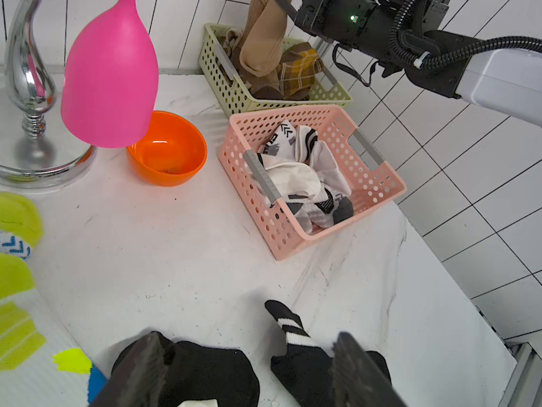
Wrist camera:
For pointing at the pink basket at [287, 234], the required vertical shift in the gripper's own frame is down.
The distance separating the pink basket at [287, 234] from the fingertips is 339mm.
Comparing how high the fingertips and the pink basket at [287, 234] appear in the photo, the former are lower.
